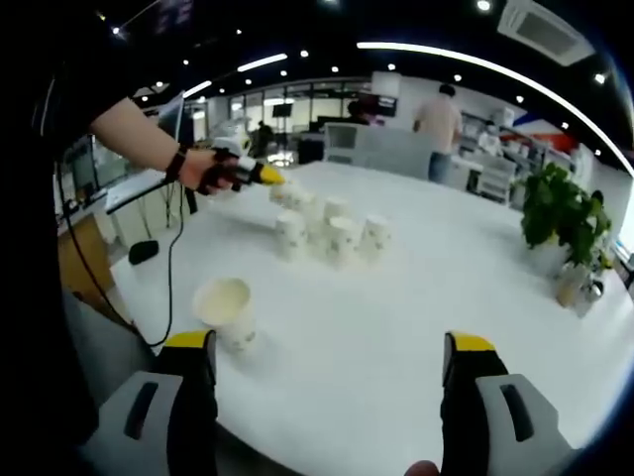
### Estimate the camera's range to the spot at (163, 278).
It's 333 mm away.

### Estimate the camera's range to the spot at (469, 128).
It's 3423 mm away.

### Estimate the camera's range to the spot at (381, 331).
It's 273 mm away.

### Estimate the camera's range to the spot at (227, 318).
It's 201 mm away.

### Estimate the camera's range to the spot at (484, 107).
It's 3004 mm away.

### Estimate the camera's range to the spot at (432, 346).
It's 244 mm away.

